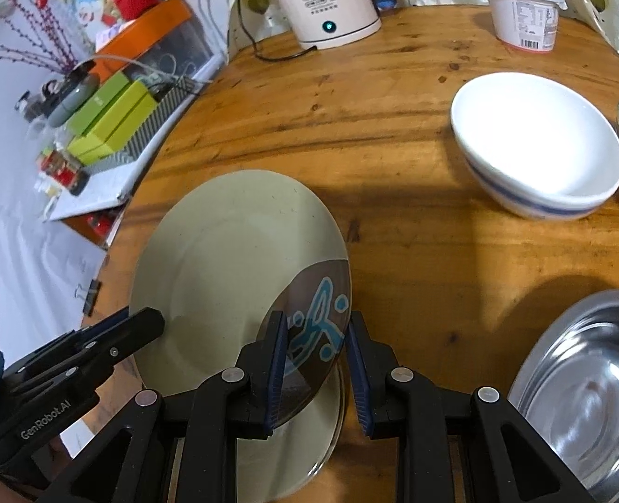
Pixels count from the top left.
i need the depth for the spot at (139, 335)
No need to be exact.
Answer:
Around 14 cm.
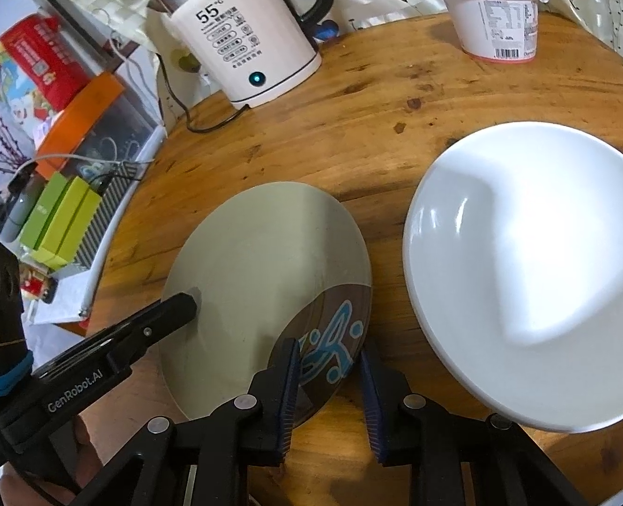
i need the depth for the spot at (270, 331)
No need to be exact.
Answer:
Around 15 cm.
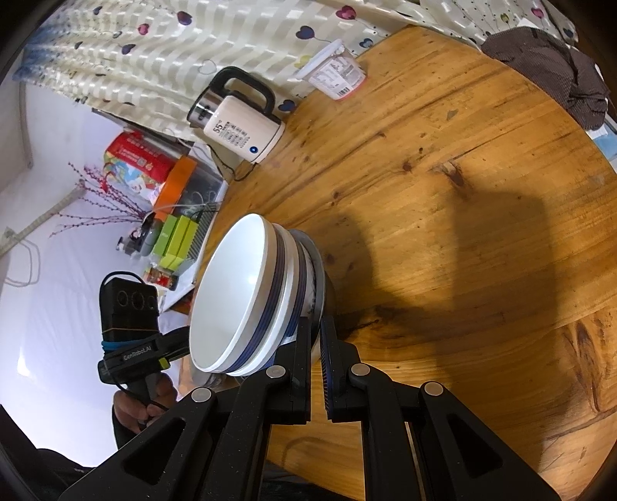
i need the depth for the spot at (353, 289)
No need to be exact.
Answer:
Around 19 cm.
